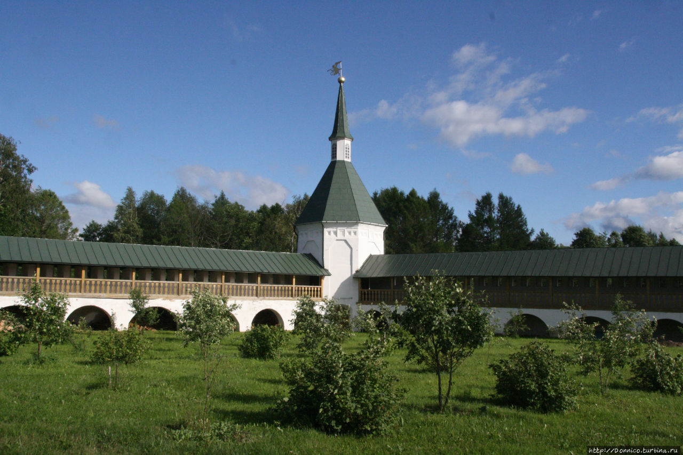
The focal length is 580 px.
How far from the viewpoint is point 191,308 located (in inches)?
438

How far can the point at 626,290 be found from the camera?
23547mm

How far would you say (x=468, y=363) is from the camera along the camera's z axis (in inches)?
627

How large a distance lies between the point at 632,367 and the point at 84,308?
1992 cm

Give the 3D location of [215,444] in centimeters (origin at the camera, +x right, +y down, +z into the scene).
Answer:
(-166, 287, 762)

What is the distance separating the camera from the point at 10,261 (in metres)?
19.7

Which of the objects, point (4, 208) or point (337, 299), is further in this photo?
point (4, 208)

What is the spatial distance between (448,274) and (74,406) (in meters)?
18.6

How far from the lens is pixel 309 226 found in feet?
96.1

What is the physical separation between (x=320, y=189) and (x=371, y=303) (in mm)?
6642

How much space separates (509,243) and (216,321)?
39.9 meters

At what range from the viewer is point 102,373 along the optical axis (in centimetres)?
1211

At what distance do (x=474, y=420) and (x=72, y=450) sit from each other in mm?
5845

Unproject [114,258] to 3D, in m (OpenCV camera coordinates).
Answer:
(-8.78, 1.20, 22.39)

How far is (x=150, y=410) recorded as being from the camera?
31.0 feet

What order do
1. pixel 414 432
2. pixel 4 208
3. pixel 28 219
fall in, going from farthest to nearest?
pixel 28 219, pixel 4 208, pixel 414 432

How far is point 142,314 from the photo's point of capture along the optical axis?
20.0 meters

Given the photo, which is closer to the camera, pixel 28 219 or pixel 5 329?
pixel 5 329

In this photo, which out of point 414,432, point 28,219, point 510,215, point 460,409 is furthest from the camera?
point 510,215

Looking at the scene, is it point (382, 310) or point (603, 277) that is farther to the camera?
point (603, 277)

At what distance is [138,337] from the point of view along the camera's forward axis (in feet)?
47.2

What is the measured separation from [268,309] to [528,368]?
56.1 feet

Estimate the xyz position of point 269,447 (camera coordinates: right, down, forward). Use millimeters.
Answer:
(-940, 2859, 7508)
